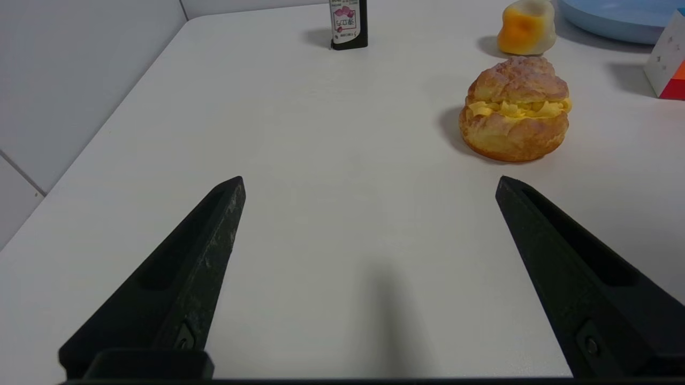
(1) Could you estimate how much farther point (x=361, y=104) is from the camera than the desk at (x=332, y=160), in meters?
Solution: 0.056 m
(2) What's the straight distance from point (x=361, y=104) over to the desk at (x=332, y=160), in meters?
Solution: 0.086 m
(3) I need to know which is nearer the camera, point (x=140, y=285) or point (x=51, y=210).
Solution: point (x=140, y=285)
